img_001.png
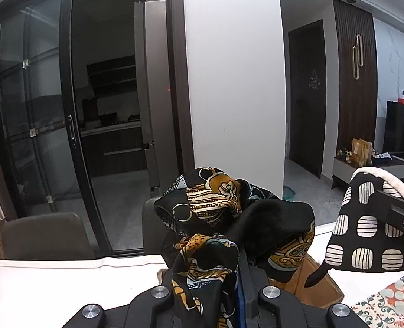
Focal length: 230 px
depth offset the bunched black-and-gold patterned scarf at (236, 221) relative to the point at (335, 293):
-122 millimeters
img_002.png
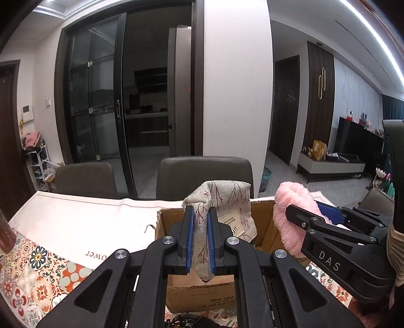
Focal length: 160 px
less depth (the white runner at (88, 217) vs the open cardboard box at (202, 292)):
The open cardboard box
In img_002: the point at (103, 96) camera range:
1125 millimeters
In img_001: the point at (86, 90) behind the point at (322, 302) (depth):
2858 millimeters
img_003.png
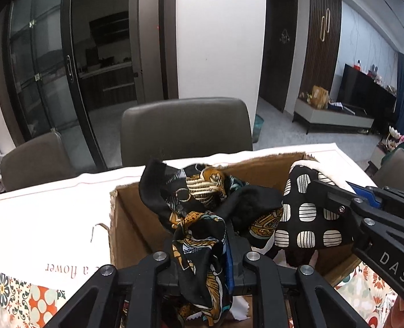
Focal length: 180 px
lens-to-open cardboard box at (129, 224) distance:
164 millimeters
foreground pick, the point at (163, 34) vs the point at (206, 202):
The point at (206, 202)
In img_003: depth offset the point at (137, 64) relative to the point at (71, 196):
797 millimeters
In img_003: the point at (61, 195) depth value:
337 millimeters
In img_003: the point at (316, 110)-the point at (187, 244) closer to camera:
The point at (187, 244)
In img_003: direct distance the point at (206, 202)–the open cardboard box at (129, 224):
105 millimeters
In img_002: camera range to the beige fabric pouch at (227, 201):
144 millimeters
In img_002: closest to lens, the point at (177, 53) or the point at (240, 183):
The point at (240, 183)
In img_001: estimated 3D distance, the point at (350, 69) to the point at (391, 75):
804 millimeters
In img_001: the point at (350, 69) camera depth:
2009 millimeters
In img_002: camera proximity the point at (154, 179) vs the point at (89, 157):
The point at (89, 157)
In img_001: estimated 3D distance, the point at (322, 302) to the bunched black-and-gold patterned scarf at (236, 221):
284 millimeters
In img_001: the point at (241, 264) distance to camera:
90 millimeters
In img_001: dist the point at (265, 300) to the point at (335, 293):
259 millimeters
